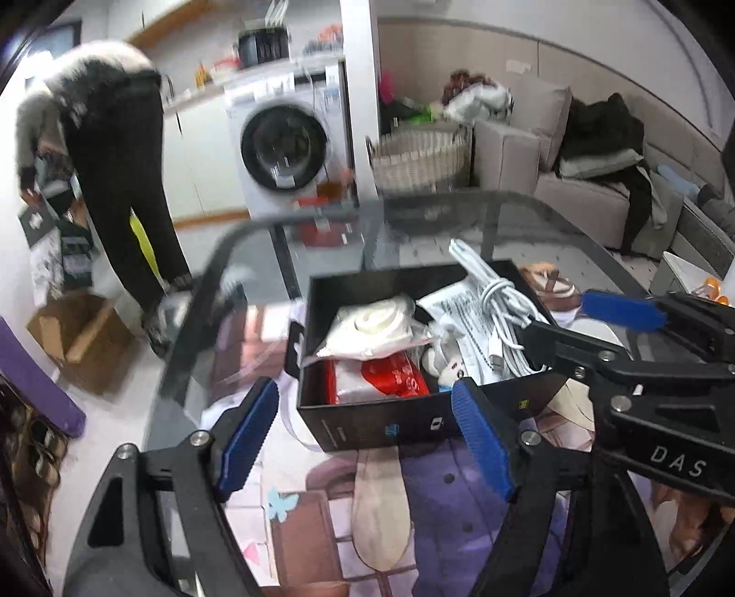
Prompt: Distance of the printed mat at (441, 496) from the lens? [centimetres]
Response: About 15 centimetres.

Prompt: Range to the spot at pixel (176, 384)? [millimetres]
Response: About 230 millimetres.

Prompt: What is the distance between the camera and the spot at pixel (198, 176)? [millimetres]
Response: About 1382 millimetres.

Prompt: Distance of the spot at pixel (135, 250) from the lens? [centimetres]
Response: About 66 centimetres.

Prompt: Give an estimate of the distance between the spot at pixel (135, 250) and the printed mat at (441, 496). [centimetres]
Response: About 97 centimetres.

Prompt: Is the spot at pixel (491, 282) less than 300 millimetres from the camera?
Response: Yep.

